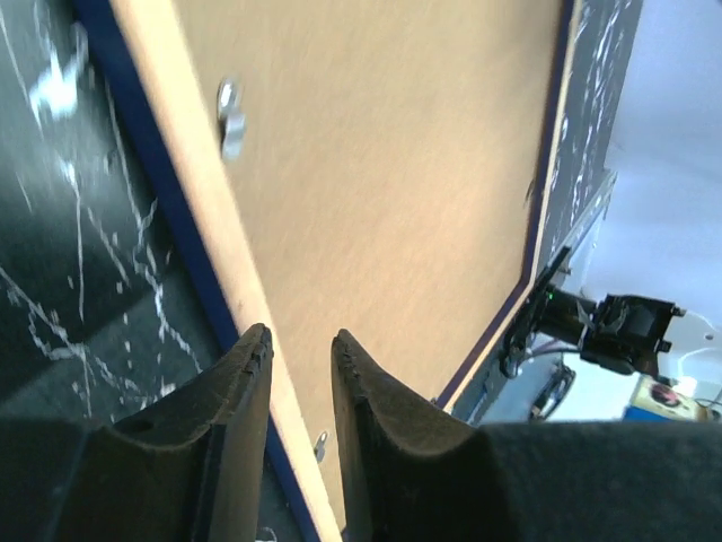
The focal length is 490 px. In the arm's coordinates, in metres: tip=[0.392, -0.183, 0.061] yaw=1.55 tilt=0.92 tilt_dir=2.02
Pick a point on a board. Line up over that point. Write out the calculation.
Board: pixel (370, 209)
Spot straight below the gripper: (237, 302)
Offset right in the image ~ 0.093 m
Offset up in the image ~ 0.003 m
Image right, in the arm's axes = (cos(yaw), sin(yaw)) = (cos(1.55), sin(1.55)) = (0.021, 1.000)
Image up, in the arm's axes = (-sin(yaw), cos(yaw)) = (-1.000, 0.021)
Move = offset right * image right + offset up * image up = 0.093 * (0.021, 1.000) + 0.003 * (-1.000, 0.021) = (-0.001, 0.093) m
Target = tip + move = (0.392, -0.183) + (-0.001, 0.093) = (0.391, -0.090) m
Distance to move = sqrt((-0.001)**2 + 0.093**2) = 0.093 m
Lined up to begin with (within 0.02 m)? 0.093 >= 0.02, so no
